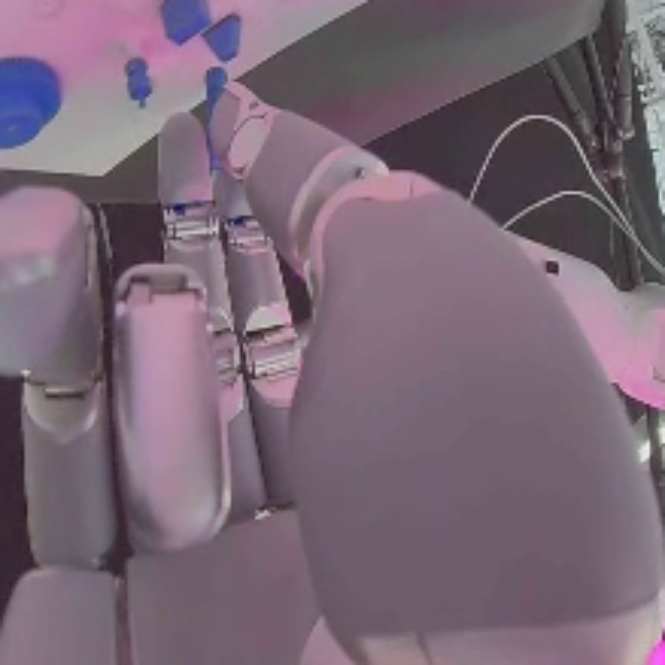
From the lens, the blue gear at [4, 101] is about 157 mm away.
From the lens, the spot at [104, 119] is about 256 mm away.
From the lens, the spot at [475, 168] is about 647 mm away.
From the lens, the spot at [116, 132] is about 281 mm away.
